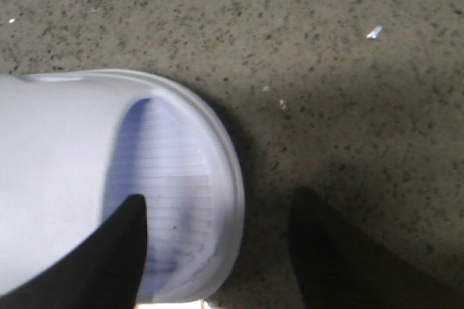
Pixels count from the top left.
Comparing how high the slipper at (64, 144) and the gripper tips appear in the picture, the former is higher.
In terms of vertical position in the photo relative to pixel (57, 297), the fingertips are further up.
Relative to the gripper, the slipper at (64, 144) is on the left.
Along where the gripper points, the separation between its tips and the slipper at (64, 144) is 33 mm.
